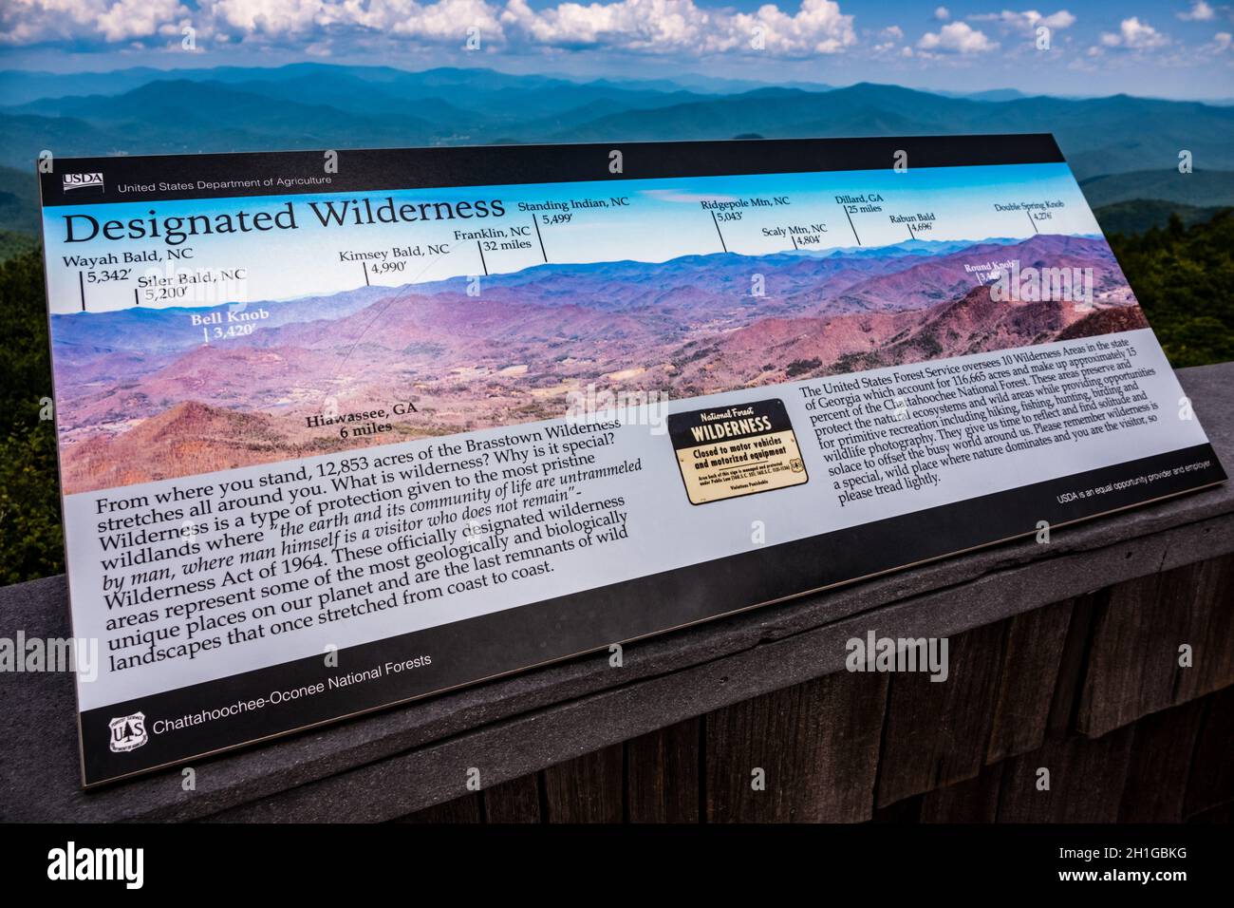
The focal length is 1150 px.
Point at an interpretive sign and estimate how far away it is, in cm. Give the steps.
Position in the image: (559, 404)
Edges: (66, 473), (1147, 327)
Size in pixels = √((1147 - 66)² + (473 - 327)²) = 1091 px
Physical size ≈ 95.0 cm
Distance = focal length × physical size / size in pixels = 1150 × 95.0 / 1091 = 100.1 cm
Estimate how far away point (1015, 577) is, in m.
1.111
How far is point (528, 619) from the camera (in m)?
0.920
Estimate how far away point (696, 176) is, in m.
1.178
